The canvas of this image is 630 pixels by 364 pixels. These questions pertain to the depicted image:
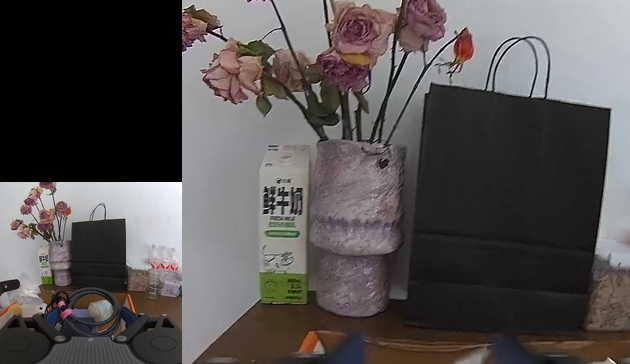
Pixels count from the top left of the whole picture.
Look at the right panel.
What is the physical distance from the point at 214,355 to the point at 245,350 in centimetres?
4.0

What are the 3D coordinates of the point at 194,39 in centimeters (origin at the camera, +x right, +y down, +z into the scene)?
(-28.7, -20.5, 43.6)

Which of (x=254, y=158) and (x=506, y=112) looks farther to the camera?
(x=254, y=158)

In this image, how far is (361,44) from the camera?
15.54 inches

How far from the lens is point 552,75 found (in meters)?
0.573

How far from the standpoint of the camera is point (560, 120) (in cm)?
47.8

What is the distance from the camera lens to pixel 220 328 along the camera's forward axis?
0.641 m

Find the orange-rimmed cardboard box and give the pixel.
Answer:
(310,342)

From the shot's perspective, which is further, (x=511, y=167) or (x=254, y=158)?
(x=254, y=158)

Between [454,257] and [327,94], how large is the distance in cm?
27.3

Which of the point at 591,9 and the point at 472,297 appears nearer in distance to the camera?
the point at 472,297

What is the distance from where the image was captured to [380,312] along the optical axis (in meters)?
0.530

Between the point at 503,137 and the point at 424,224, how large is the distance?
0.510 feet

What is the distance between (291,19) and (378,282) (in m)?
0.459

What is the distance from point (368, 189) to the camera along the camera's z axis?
19.09 inches

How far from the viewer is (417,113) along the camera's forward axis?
1.894 ft

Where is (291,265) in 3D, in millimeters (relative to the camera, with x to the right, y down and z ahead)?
(-168, 117, 526)

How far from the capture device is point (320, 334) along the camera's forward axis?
1.003 feet
